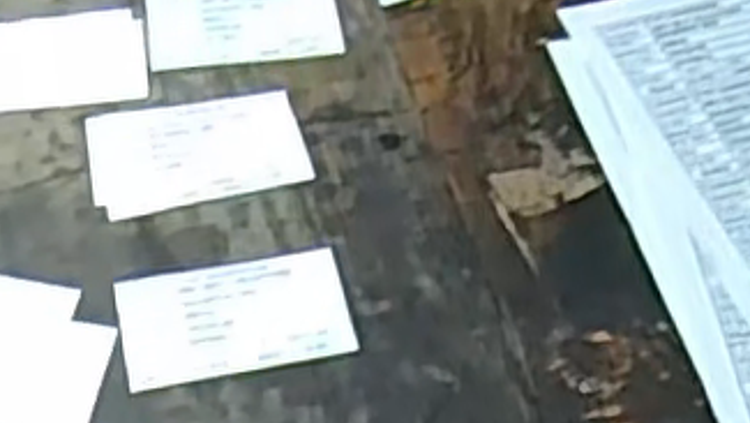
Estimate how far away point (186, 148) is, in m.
0.582
